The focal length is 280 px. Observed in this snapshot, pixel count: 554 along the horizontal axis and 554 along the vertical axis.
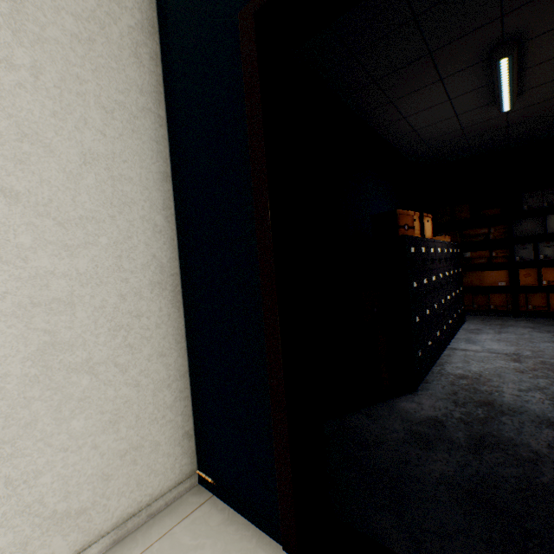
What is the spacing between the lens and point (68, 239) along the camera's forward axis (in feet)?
3.73

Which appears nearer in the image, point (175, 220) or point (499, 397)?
point (175, 220)

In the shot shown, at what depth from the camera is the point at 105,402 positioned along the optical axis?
1207 millimetres

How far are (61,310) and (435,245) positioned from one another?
3533 millimetres

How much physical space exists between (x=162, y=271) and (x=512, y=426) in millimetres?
2352

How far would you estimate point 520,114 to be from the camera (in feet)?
12.2

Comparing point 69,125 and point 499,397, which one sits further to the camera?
point 499,397

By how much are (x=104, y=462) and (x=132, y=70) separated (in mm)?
1827

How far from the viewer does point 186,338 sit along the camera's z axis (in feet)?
4.98

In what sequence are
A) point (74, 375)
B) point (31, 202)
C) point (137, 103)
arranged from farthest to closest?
point (137, 103), point (74, 375), point (31, 202)

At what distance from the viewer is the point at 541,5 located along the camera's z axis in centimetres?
209

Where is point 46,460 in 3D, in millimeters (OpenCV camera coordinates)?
(-874, 694, 1050)

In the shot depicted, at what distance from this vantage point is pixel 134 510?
1275 mm

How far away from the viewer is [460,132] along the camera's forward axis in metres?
4.10

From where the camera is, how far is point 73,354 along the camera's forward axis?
1.13m

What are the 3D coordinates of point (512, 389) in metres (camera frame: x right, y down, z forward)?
(1.93, 0.92, 2.27)

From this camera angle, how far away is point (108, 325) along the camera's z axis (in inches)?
48.5

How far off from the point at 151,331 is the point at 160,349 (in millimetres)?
105

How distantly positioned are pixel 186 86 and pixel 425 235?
2.84 m

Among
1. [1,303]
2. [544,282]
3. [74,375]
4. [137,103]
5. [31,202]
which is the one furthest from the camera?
[544,282]

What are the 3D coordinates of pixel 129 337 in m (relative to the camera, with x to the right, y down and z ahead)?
(-0.69, 0.28, 1.29)

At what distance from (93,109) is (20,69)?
0.79 feet

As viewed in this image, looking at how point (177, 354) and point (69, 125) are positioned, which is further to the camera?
point (177, 354)
